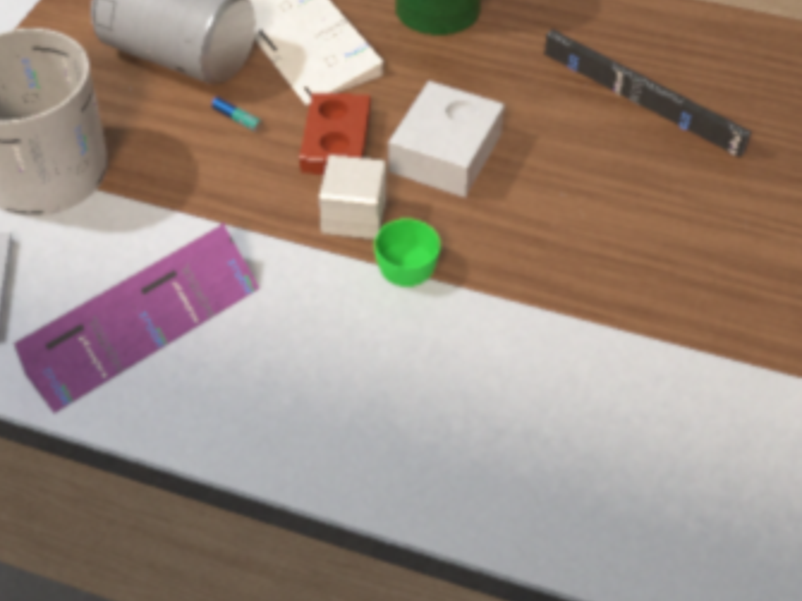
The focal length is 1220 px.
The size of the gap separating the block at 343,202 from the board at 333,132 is 18 mm.
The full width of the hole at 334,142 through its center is 23 mm.
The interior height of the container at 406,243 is 21 mm.
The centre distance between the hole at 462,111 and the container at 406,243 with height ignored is 129 mm.
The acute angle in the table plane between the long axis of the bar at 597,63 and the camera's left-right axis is 40 degrees.
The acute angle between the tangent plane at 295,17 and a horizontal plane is 11 degrees.
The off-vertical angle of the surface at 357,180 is 90 degrees.
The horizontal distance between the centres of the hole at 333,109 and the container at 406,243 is 149 mm.
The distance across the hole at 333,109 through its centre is 23 mm.
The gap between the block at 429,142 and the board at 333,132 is 20 mm.
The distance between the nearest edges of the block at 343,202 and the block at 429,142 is 26 mm.
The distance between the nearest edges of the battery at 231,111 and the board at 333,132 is 35 mm.
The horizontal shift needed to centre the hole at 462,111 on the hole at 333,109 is 97 mm.
